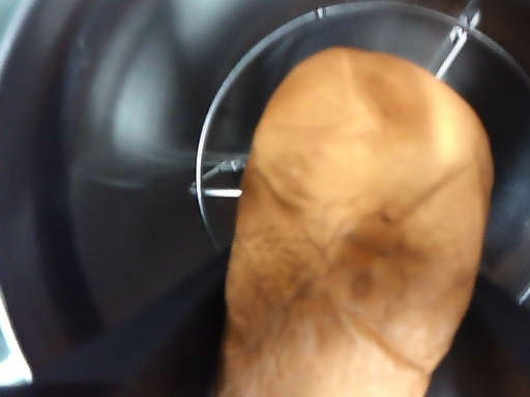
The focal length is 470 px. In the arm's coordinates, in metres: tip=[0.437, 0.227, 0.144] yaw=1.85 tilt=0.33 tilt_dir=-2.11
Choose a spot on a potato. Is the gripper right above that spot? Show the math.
Potato: at (360, 231)
Spot straight below the gripper: (335, 259)
Offset right in the picture ≈ 0.012 m
Offset up in the picture ≈ 0.019 m
Picture right, in the arm's axes = (cos(yaw), sin(yaw)) = (cos(1.85), sin(1.85)) = (-0.276, 0.961)
Picture up, in the arm's axes = (-sin(yaw), cos(yaw)) = (-0.961, -0.276)
Move = offset right * picture right + offset up * picture up = 0.012 * (-0.276, 0.961) + 0.019 * (-0.961, -0.276) = (-0.022, 0.006) m
Target = tip + move = (0.437, 0.227) + (-0.022, 0.006) = (0.415, 0.233) m
Distance to move = sqrt((-0.022)^2 + 0.006^2) = 0.023 m
Lined up (within 0.02 m)? 0.023 >= 0.02, so no
